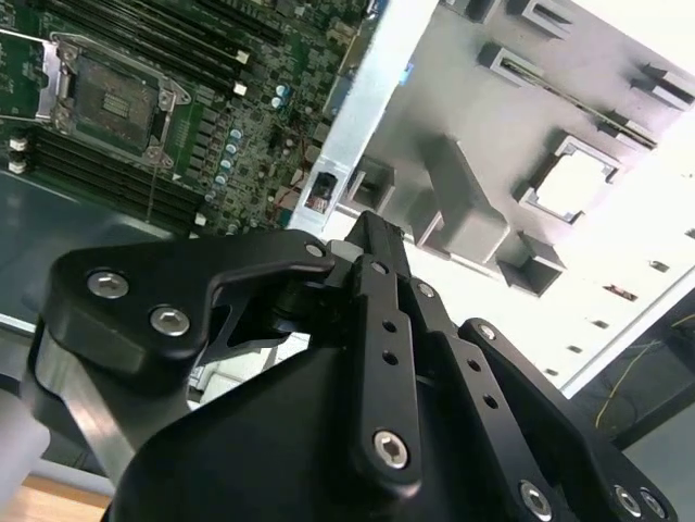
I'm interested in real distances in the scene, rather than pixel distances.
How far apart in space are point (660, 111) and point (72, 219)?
470mm

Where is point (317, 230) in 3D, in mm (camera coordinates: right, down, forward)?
(-14, -14, 206)

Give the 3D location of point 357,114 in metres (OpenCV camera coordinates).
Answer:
(0.005, -0.059, 0.177)

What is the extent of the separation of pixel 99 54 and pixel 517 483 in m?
0.364

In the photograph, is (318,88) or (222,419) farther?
(318,88)

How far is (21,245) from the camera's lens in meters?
0.302

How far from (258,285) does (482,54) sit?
286mm

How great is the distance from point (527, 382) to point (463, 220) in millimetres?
137

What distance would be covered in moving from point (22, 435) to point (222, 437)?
0.441 m

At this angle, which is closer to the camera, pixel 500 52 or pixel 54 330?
pixel 54 330

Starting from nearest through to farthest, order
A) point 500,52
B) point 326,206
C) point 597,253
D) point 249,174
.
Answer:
1. point 326,206
2. point 500,52
3. point 249,174
4. point 597,253

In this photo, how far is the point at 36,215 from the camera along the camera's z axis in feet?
1.087

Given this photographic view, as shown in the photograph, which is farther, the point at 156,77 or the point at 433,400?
the point at 156,77

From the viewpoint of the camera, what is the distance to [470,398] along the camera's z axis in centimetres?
8.1

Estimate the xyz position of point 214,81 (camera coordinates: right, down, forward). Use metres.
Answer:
(-0.096, -0.130, 0.313)

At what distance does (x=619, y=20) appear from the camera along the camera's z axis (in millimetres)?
295

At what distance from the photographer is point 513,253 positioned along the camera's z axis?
0.398m

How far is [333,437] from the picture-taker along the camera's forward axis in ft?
0.227

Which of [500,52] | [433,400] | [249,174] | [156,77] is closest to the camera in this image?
[433,400]

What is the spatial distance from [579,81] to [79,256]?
352 millimetres

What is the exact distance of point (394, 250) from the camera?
0.144 meters

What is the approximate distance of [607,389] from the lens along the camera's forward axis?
5.304 feet

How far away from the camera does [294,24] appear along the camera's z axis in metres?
0.293
